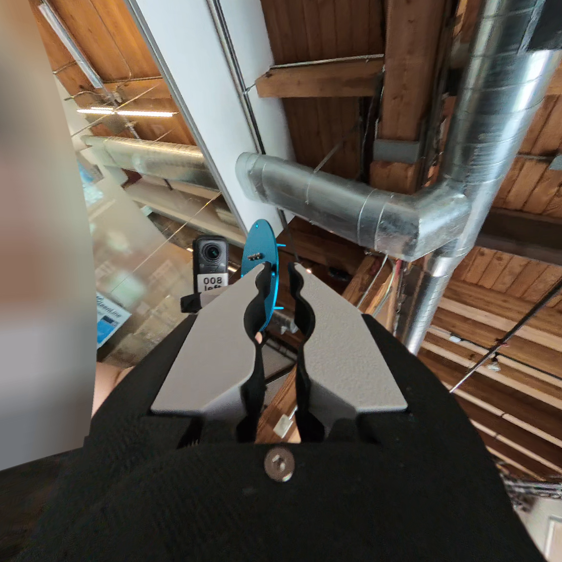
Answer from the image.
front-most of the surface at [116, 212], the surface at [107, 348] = The surface at [116, 212].
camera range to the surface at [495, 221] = 2.0 m.
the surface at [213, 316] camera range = 0.1 m.
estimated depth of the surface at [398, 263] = 2.4 m.
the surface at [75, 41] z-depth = 3.5 m.
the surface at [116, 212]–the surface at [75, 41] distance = 3.6 m.
